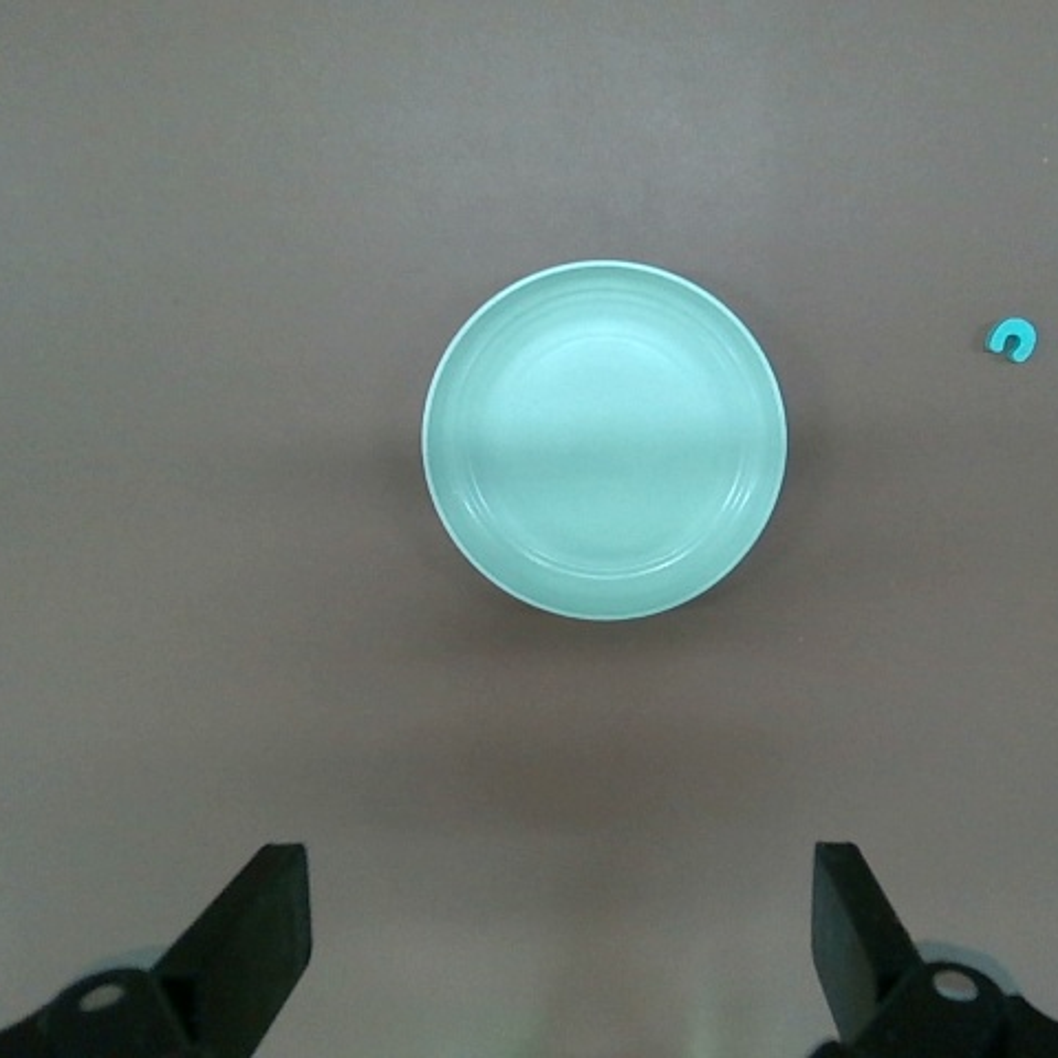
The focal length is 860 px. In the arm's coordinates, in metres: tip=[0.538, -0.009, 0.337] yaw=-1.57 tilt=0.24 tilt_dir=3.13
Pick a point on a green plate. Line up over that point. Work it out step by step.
Green plate: at (607, 424)
Where the gripper would land: (599, 457)
Error right in the picture ≈ 0.004 m
Error up in the picture ≈ 0.019 m
Picture right, in the arm's axes = (cos(yaw), sin(yaw)) = (cos(-1.57), sin(-1.57)) = (0.001, -1.000)
Picture up, in the arm's axes = (-sin(yaw), cos(yaw)) = (1.000, 0.001)
Move = error right × picture right + error up × picture up = 0.004 × (0.001, -1.000) + 0.019 × (1.000, 0.001) = (0.019, -0.004) m
Target = tip + move = (0.538, -0.009) + (0.019, -0.004) = (0.557, -0.013) m
Distance to move = √(0.019² + (-0.004)²) = 0.019 m
Lined up to begin with (within 0.02 m)? 0.019 < 0.02, so yes
